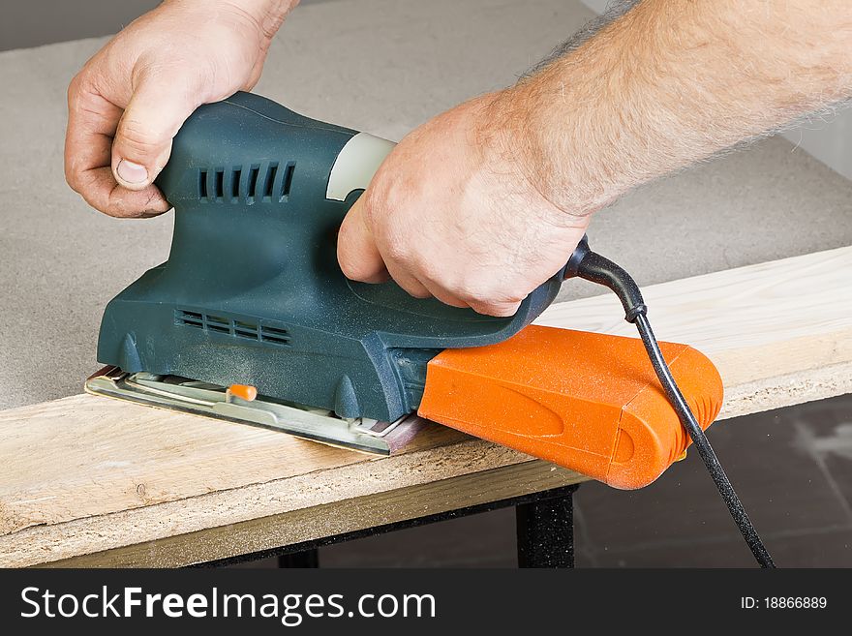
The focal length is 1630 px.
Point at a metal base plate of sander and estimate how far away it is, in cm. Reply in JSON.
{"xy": [257, 409], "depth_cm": 93.7}
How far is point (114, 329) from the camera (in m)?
0.973
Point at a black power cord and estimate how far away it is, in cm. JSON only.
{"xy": [680, 405], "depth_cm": 84.2}
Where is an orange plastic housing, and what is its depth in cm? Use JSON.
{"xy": [575, 401], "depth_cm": 84.2}
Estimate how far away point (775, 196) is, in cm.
125.6
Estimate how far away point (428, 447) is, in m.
0.936
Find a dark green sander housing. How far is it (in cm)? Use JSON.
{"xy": [280, 275], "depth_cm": 92.6}
